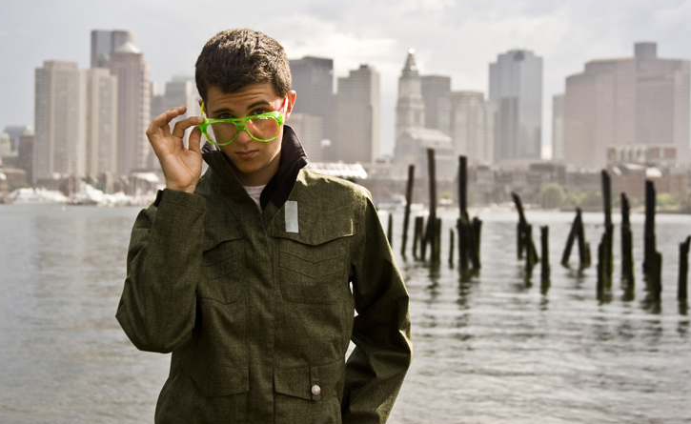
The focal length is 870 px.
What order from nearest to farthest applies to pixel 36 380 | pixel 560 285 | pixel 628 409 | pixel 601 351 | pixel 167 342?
pixel 167 342 < pixel 628 409 < pixel 36 380 < pixel 601 351 < pixel 560 285

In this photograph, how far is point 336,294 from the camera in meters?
2.58

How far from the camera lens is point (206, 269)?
250 centimetres

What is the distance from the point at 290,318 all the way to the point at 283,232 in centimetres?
25

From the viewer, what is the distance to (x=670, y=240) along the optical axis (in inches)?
2657

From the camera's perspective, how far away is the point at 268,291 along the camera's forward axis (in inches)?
98.8

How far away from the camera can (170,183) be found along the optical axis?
2.43 metres

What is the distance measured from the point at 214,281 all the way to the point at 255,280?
0.39ft

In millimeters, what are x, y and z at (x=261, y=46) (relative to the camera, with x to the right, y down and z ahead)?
(-247, -489, 2554)

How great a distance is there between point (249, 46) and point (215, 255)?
0.62 metres

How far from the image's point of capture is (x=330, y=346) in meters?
2.56

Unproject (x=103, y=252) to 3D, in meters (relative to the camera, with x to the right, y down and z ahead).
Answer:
(-12.68, 2.10, 45.37)

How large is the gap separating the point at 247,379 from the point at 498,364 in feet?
34.8

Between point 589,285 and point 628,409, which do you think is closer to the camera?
point 628,409

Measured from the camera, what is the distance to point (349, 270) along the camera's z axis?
2.67 metres

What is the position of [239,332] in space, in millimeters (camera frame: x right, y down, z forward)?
(-304, 346, 2491)

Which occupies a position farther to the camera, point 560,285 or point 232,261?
point 560,285

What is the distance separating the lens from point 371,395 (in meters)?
2.72

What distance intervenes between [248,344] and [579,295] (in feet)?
72.4

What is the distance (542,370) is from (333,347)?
406 inches

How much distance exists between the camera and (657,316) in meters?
19.0

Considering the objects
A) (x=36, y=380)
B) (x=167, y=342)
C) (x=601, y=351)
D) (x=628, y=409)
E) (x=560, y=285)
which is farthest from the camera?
(x=560, y=285)

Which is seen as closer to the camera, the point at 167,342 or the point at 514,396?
the point at 167,342
